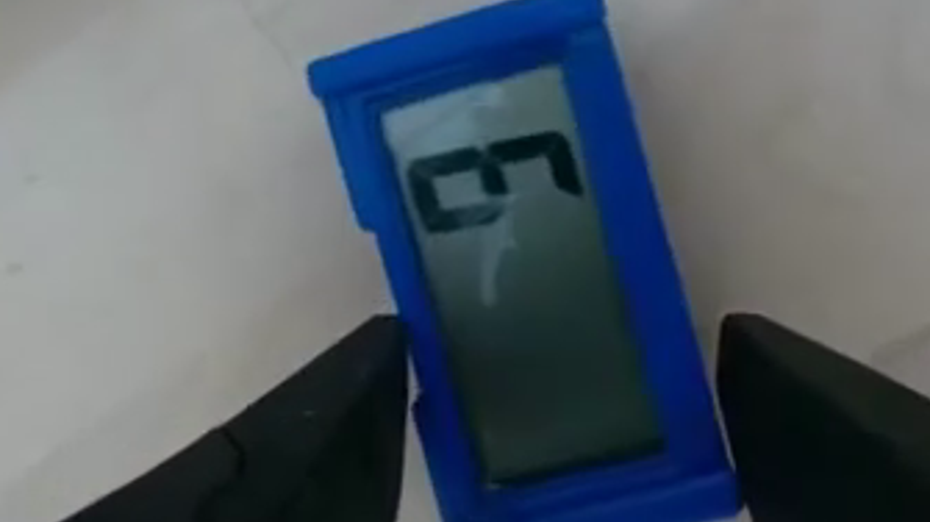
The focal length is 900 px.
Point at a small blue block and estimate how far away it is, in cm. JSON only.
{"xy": [526, 276], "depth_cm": 10.2}
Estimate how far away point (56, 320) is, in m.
0.123
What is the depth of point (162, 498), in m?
0.063
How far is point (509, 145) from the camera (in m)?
0.101
